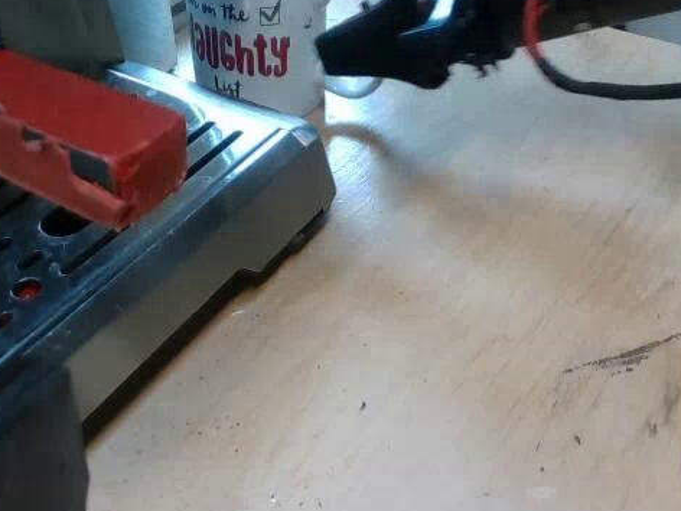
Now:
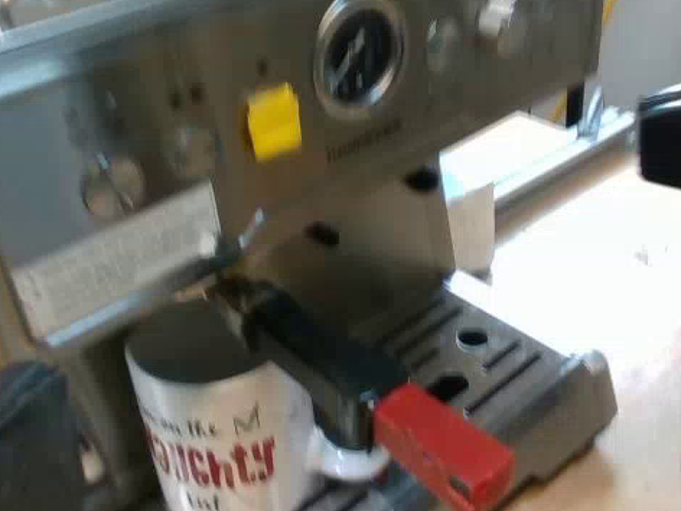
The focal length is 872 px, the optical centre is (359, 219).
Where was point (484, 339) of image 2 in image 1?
hidden
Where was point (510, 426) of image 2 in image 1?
[207, 210]
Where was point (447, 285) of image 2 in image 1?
[115, 73]
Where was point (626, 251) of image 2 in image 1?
hidden
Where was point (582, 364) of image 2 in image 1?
[291, 136]
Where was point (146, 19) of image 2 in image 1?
out of view
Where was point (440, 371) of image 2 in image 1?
hidden
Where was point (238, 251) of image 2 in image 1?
out of view
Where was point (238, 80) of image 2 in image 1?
out of view
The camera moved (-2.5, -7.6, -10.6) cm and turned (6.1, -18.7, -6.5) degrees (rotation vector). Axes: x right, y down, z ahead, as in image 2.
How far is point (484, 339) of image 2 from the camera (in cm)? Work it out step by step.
In image 1: hidden, so can't triangulate
Depth ≈ 53.3 cm
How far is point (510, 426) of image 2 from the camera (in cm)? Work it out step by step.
In image 1: (207, 210)
Lens distortion: small
Without the rotation = (207, 210) rotated by (-6.1, 18.7, 6.5) degrees = (490, 303)
Shift in y = 303 − 426 = -123 px
Pixels from centre = 303 − 219 = 84 px
Depth = (focal length × move down − pixels from centre × move ahead) / shift = (872 × (-7.6) − 84 × (-10.6)) / (-123) = (-6627.2 − (-890.4)) / (-123) = -5736.8 / (-123) = 46.6 cm
